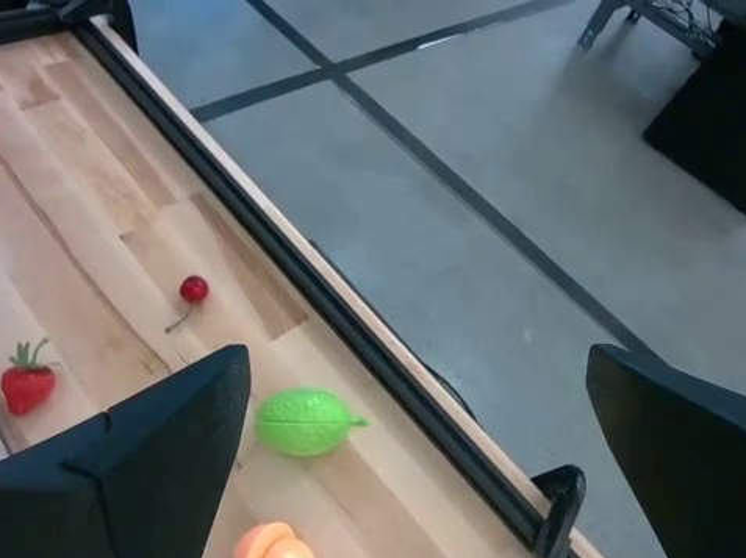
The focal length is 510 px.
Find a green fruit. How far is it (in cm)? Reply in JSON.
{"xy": [305, 422], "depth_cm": 36.2}
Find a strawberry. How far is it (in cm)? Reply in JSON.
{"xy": [27, 383], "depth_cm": 34.5}
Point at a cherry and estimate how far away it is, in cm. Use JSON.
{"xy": [193, 289], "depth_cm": 42.4}
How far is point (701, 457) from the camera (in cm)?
7.7
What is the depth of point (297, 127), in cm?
182.9
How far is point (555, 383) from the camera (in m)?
1.519
